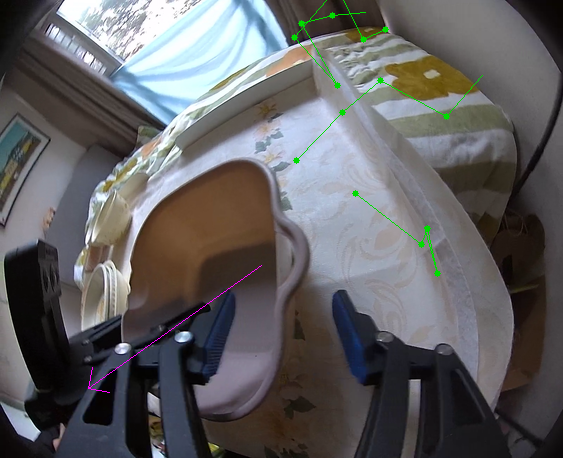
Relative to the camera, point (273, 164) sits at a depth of 20 centimetres.
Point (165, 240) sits 16 centimetres from the camera.
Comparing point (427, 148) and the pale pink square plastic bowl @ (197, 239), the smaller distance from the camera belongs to the pale pink square plastic bowl @ (197, 239).
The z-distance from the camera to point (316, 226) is 15 centimetres.
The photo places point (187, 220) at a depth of 16 centimetres.
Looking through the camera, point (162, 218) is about 16 centimetres away.
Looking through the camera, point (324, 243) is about 14 centimetres away.
